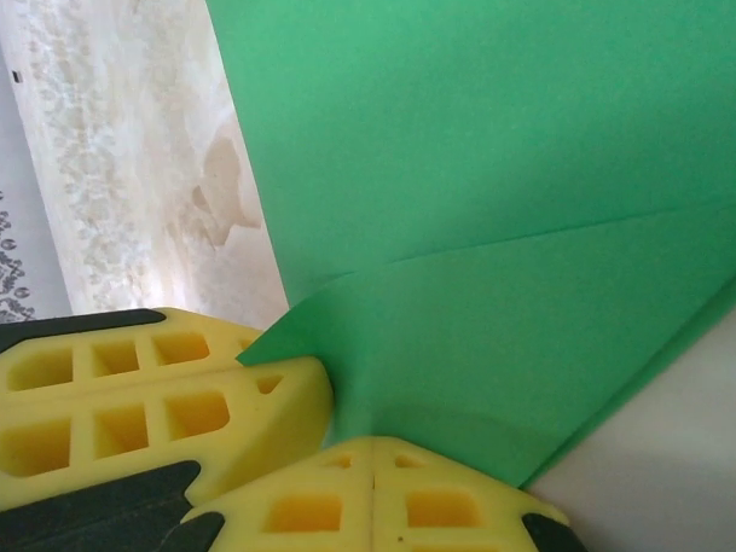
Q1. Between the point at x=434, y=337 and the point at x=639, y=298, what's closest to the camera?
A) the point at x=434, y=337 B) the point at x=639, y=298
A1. B) the point at x=639, y=298

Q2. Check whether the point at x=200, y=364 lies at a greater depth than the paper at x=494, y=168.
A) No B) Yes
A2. B) Yes

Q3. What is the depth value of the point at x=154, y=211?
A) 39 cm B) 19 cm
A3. B) 19 cm

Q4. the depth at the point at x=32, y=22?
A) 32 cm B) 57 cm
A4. A) 32 cm

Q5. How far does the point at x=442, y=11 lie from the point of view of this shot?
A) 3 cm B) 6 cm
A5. B) 6 cm

